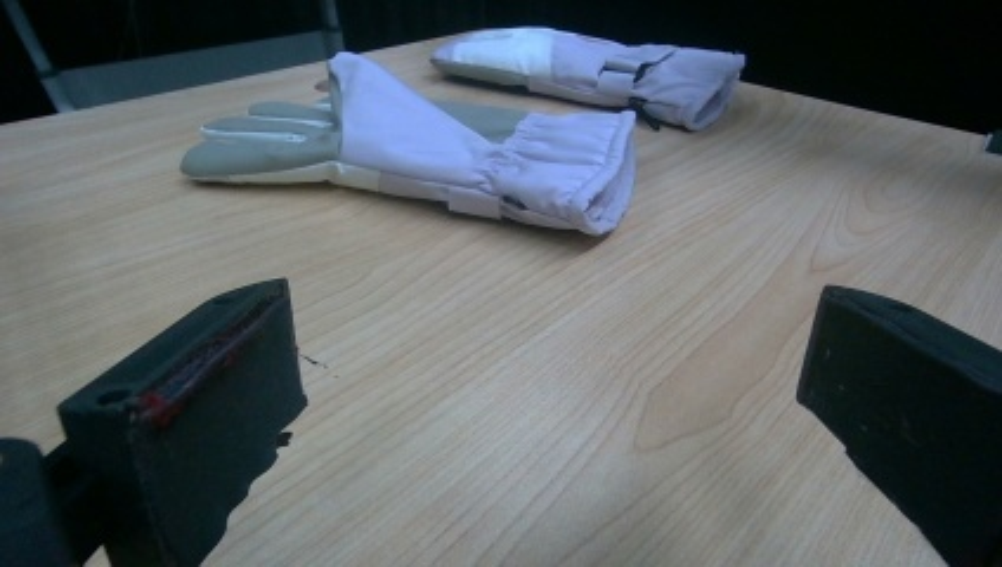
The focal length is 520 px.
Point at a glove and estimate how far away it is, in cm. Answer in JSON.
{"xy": [669, 81], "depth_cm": 34.6}
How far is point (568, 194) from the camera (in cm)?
21.6
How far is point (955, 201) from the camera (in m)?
0.27
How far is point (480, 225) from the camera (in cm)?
25.1
